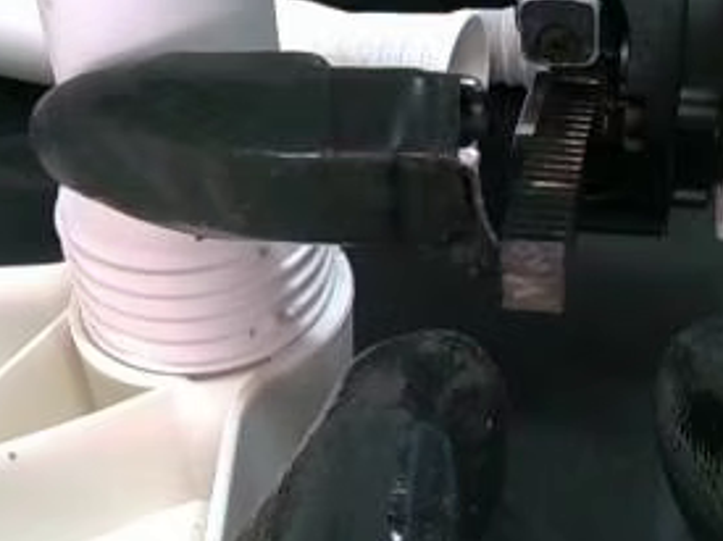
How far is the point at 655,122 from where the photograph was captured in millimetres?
144

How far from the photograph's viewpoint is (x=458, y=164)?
4.86 inches

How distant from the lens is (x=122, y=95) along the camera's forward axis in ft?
0.45

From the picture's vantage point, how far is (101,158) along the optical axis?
13.8 cm

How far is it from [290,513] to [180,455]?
0.353 feet

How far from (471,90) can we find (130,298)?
0.06 m

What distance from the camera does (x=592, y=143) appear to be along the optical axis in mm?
145

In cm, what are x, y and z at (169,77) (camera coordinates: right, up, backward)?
(-2.3, 2.4, -13.6)

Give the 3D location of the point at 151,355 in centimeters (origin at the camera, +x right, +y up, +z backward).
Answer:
(-3.2, -1.3, -17.0)

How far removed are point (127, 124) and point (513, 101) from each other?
5.0 cm

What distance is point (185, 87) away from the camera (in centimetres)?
13.5

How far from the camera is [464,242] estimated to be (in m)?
0.13

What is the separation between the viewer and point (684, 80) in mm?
141

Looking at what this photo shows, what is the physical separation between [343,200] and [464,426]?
49 mm

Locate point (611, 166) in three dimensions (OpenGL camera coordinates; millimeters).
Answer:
(36, 15, -150)

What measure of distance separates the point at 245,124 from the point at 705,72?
6.1 centimetres

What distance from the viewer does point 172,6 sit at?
0.14m
